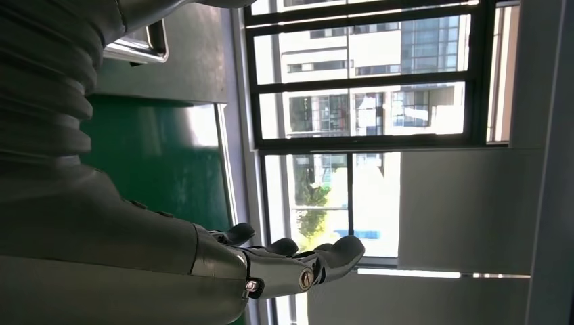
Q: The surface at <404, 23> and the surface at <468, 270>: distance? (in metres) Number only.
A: 1.553
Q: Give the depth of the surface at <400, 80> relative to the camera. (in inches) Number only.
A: 70.6
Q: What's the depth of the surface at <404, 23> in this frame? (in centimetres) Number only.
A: 172.9
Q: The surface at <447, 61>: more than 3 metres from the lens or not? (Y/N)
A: N
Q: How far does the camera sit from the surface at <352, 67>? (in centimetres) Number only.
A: 185.9
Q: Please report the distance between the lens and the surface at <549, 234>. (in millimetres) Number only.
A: 1606
